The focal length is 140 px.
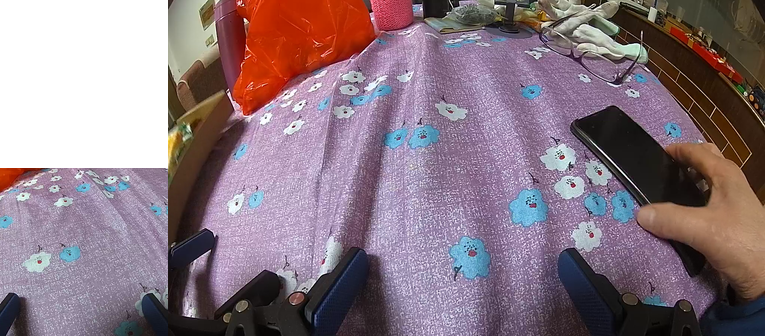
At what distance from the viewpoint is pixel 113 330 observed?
99 mm

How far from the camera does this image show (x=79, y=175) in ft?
0.76

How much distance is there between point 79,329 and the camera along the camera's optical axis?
99 mm

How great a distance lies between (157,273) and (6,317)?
5.28 inches

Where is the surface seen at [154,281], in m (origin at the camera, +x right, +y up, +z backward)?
(0.066, -0.028, -0.123)

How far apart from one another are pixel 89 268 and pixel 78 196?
0.12m

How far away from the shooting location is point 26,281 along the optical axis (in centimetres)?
12.1

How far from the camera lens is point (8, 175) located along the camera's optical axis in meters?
0.21

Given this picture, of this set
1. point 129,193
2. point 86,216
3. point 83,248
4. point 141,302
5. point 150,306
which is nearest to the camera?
point 150,306

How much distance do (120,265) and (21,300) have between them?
0.312 ft

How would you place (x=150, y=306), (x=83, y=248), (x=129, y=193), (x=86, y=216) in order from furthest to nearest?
(x=129, y=193) > (x=86, y=216) > (x=83, y=248) > (x=150, y=306)

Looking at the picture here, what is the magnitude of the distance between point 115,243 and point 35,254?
0.08 m

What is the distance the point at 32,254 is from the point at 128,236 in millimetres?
103

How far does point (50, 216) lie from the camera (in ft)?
0.57

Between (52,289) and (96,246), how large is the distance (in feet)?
0.20

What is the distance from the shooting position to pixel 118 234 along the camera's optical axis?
0.510ft

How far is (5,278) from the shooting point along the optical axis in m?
0.12

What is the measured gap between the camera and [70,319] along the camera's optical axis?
0.341 feet

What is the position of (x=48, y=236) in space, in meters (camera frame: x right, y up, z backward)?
(-0.038, 0.017, -0.153)

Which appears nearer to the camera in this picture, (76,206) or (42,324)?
(42,324)

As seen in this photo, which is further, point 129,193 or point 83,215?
point 129,193

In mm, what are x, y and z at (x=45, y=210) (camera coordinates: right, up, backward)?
(-51, 56, -181)

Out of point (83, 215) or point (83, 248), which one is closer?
point (83, 248)
